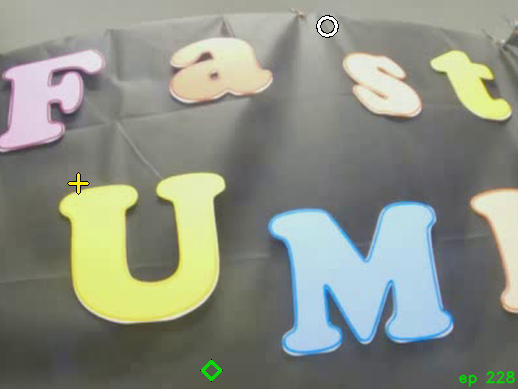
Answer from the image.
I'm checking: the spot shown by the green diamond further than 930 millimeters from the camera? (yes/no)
no
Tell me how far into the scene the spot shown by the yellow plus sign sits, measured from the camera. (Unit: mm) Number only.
894
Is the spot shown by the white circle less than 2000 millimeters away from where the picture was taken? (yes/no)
yes
